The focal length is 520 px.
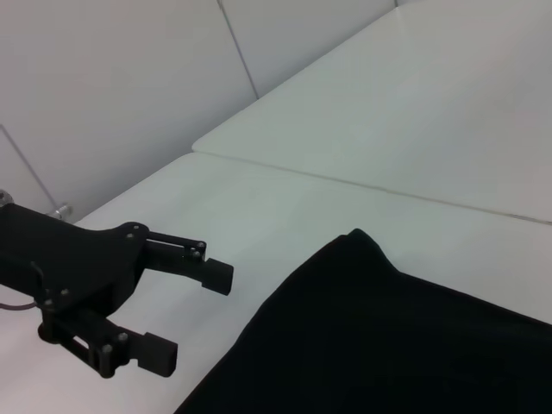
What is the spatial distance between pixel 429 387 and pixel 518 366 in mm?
54

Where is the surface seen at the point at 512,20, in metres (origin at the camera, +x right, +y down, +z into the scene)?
(0.353, -0.288, 0.807)

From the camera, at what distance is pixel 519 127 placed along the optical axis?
549 millimetres

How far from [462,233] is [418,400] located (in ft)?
0.557

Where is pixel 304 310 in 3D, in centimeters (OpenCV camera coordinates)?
(1.9, 8.0, 41.3)

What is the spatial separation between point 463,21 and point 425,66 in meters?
0.172

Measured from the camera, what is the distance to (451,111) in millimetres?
633

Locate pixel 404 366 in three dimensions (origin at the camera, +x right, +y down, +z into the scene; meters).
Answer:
(0.080, 0.103, 0.344)

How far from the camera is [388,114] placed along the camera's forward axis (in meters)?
0.688

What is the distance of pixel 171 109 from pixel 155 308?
0.454m

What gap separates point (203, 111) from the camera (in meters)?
0.908

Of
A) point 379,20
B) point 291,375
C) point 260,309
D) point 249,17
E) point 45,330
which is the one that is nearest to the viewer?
point 45,330

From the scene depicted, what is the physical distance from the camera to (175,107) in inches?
34.52

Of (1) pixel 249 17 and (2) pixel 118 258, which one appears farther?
(1) pixel 249 17

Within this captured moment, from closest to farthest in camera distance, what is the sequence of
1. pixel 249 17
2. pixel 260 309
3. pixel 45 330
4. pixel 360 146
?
pixel 45 330
pixel 260 309
pixel 360 146
pixel 249 17

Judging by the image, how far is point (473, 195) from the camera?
0.480 metres

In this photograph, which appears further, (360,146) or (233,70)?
(233,70)

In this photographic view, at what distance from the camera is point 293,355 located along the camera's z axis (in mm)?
378

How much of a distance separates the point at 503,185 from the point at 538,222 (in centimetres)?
6.4

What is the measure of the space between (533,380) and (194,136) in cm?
71.0

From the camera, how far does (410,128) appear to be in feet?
2.077

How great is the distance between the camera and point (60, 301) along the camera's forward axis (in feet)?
0.890
